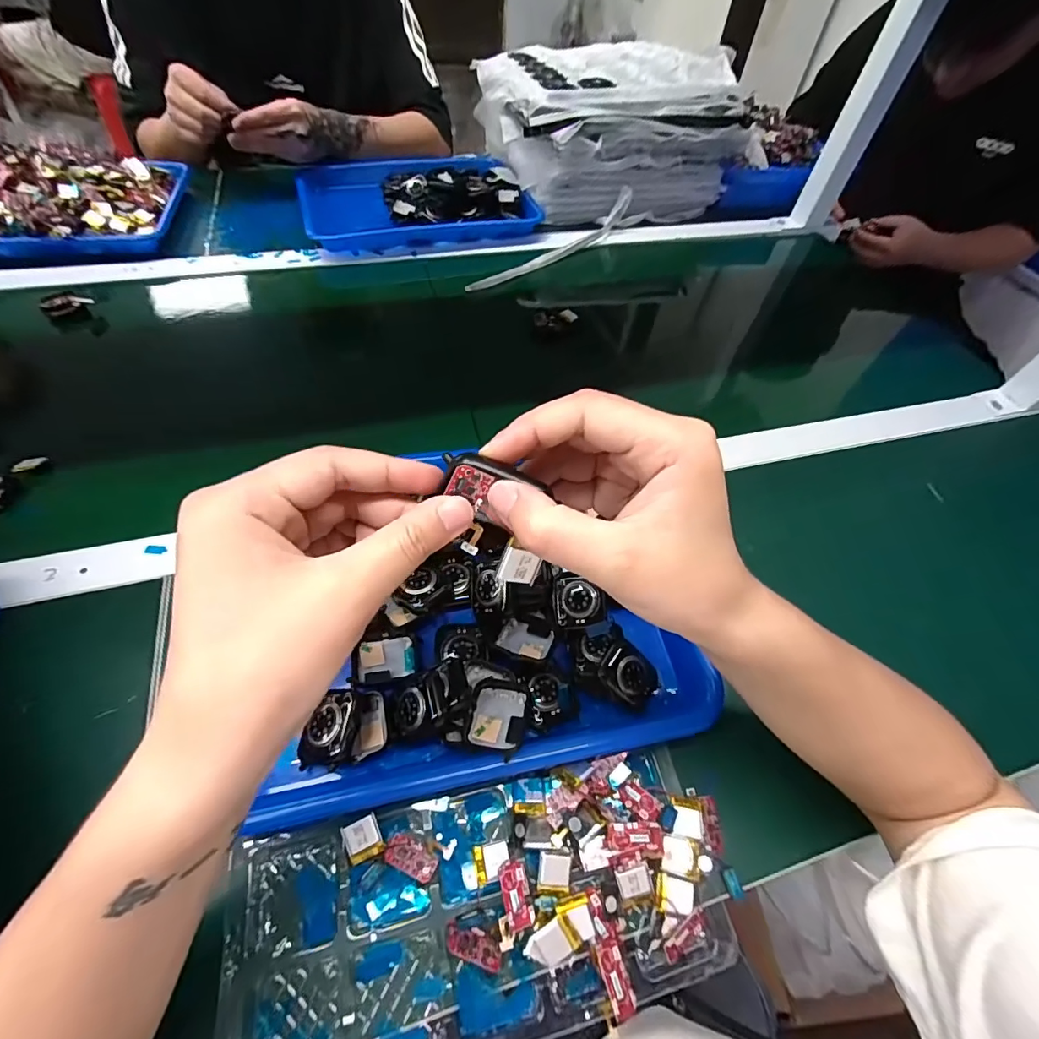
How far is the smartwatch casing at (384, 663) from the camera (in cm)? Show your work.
Endpoints: (353, 660), (415, 660)
Real size ≈ 4.1 cm
Apparent size = 415 - 353 = 62 px
Focal length ≈ 480 px
Distance = focal length * real size / apparent size = 480 * 4.1 / 62 = 31.7 cm
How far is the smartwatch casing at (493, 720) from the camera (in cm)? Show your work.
Endpoints: (496, 679), (496, 752)
Real size ≈ 4.4 cm
Apparent size = 752 - 679 = 73 px
Distance = focal length * real size / apparent size = 480 * 4.4 / 73 = 28.9 cm
